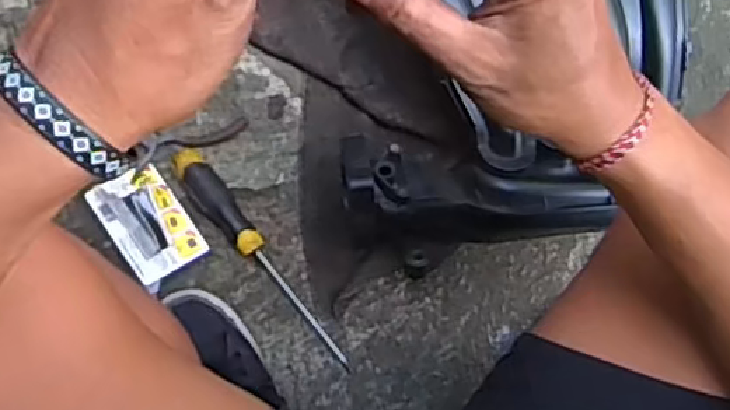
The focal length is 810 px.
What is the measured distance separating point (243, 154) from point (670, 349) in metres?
0.486

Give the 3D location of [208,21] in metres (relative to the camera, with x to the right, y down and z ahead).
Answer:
(-0.049, -0.060, 0.278)

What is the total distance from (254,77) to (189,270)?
0.636ft

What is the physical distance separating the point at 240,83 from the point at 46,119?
54.2 cm

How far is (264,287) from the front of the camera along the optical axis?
800mm

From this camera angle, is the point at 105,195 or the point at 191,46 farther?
the point at 105,195

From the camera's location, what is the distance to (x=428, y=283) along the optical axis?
0.810 meters

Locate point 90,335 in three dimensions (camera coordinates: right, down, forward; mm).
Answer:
(-128, 62, 424)

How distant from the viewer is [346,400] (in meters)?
0.785

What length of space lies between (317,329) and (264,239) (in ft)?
0.323

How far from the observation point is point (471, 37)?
0.310m

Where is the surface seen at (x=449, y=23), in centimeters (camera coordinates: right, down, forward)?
(3.3, -7.0, 30.9)

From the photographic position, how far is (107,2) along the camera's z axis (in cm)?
27.6

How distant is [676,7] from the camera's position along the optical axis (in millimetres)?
698

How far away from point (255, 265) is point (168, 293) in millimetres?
79

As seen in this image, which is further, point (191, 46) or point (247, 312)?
point (247, 312)

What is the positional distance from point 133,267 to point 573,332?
43.4 cm

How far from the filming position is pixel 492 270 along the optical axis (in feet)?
2.696

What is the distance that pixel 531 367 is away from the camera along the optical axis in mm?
523

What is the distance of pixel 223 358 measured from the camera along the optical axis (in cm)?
72.6
